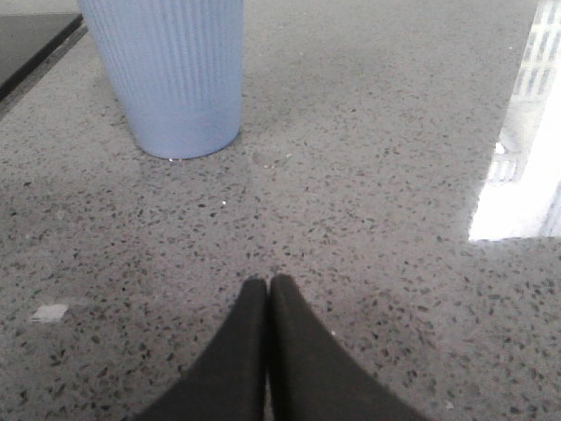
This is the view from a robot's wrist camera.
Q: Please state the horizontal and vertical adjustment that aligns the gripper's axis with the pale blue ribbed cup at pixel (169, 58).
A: 0.042 metres to the left and 0.054 metres up
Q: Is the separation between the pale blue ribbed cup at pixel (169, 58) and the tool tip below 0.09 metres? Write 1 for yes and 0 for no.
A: 0
